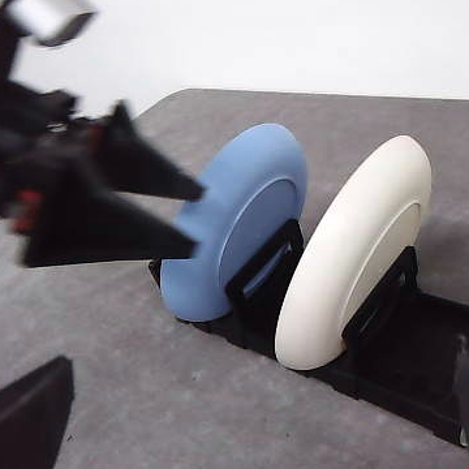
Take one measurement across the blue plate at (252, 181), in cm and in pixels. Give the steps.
True size ~ 18.5 cm
Edge pixels: (168, 306), (293, 136)
Apparent size = sqrt((293 - 168)**2 + (306 - 136)**2) = 211 px
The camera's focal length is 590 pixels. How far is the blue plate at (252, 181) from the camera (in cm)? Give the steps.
Depth = focal length * true size / apparent size = 590 * 18.5 / 211 = 51.7 cm
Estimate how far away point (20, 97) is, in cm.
34.5
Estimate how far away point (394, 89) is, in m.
0.860
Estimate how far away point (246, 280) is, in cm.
53.7
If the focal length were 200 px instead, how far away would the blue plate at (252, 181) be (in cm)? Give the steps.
Depth = focal length * true size / apparent size = 200 * 18.5 / 211 = 17.5 cm
